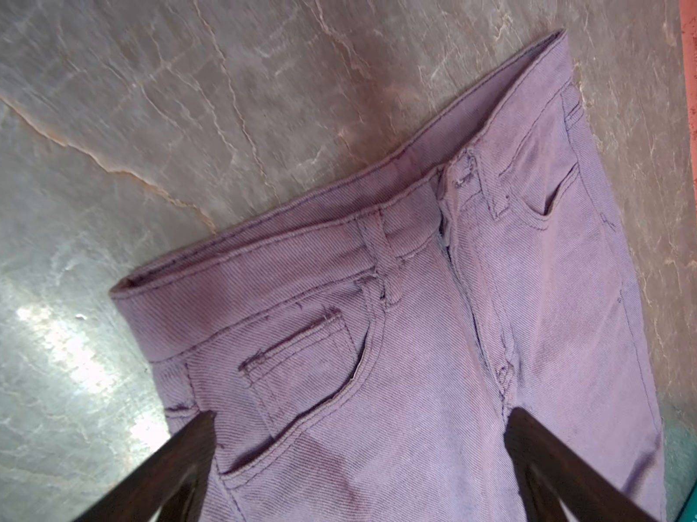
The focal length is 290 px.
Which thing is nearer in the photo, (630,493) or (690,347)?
(630,493)

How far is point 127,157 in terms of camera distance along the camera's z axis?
12.7cm

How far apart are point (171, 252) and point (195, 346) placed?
41 millimetres

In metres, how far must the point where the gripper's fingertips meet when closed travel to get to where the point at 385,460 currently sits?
0.109

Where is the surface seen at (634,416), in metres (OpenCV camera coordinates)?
(0.341, 0.173, 0.334)

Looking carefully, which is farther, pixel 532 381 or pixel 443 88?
pixel 532 381

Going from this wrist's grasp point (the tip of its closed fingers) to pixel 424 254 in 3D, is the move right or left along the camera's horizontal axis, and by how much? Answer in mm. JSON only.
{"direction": "right", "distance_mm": 42}

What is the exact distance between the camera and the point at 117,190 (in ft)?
0.416

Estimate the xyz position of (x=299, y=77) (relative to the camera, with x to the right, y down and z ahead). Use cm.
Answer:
(-2.5, -8.9, 15.2)

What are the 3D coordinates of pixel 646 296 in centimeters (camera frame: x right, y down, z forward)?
(35.4, 3.9, 33.2)

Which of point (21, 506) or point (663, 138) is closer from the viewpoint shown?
point (21, 506)

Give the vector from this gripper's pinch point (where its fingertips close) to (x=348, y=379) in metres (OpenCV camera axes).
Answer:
(-0.004, 0.014, 0.073)

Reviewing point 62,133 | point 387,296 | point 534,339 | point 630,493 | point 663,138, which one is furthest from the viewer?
point 630,493

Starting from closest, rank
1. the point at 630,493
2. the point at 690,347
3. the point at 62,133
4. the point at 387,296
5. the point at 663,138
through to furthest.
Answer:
the point at 62,133 → the point at 387,296 → the point at 663,138 → the point at 630,493 → the point at 690,347

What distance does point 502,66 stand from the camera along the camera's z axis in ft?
0.666

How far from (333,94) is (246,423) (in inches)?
6.60

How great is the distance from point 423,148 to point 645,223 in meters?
0.317

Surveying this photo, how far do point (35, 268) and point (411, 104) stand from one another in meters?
0.196

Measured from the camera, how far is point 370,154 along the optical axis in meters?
0.172

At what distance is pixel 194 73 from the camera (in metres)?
0.134

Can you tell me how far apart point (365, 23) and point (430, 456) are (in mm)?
252

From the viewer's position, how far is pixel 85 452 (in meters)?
0.131

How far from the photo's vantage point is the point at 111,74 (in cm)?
12.3

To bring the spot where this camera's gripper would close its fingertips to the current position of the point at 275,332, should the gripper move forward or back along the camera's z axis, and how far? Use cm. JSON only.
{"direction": "forward", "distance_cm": 5.7}

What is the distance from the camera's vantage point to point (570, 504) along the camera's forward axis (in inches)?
2.61

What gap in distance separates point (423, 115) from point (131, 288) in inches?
7.03

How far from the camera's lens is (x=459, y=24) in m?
0.188
